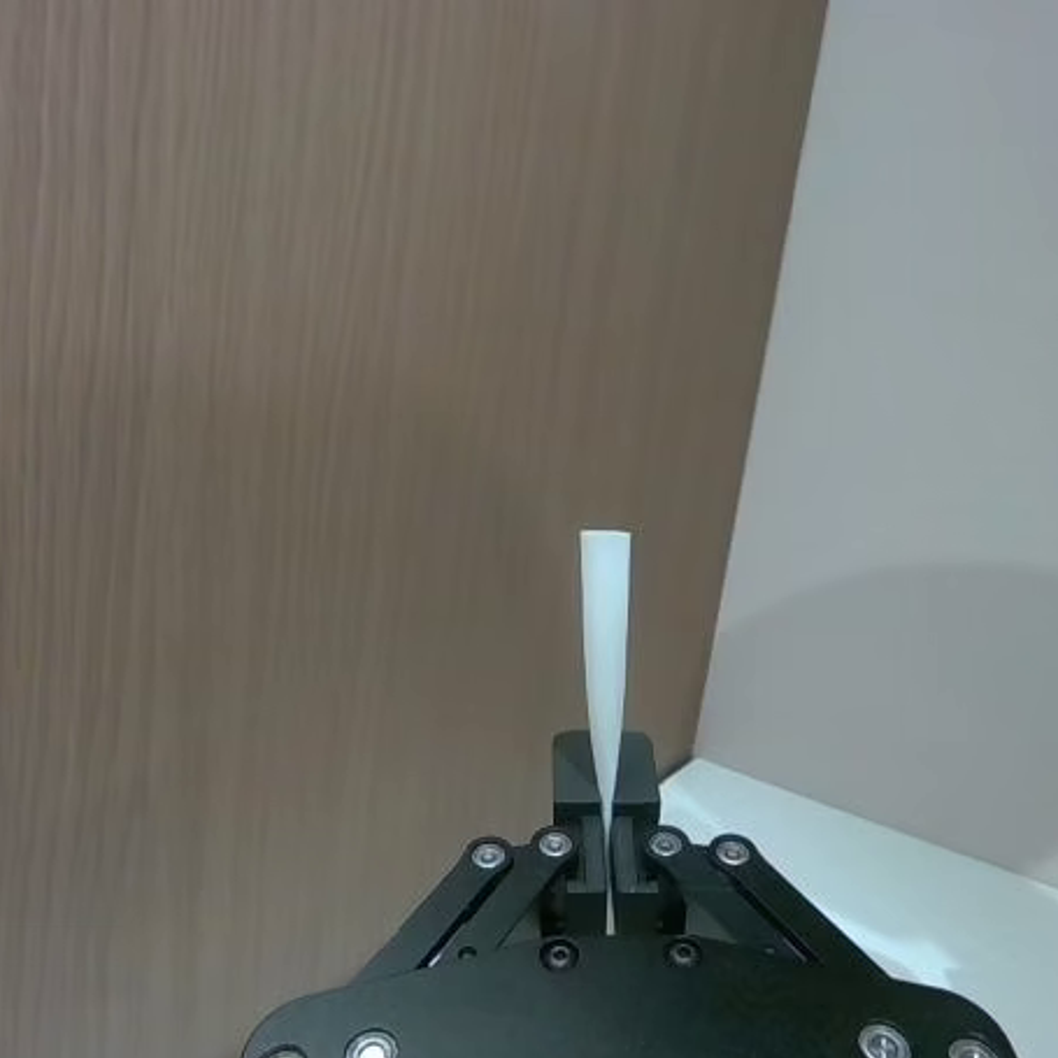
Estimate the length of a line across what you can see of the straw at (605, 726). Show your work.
Real size ≈ 5.5 cm
Opposite edges: (605, 531), (605, 835)
Size in pixels = 835 − 531 = 304 px
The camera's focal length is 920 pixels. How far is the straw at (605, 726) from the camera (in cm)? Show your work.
Distance = focal length × real size / size in pixels = 920 × 5.5 / 304 = 16.6 cm
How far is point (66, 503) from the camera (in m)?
0.276
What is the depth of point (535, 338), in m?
0.466
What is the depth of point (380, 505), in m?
0.397
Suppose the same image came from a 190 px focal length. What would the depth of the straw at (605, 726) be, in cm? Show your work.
Distance = focal length × real size / size in pixels = 190 × 5.5 / 304 = 3.4 cm
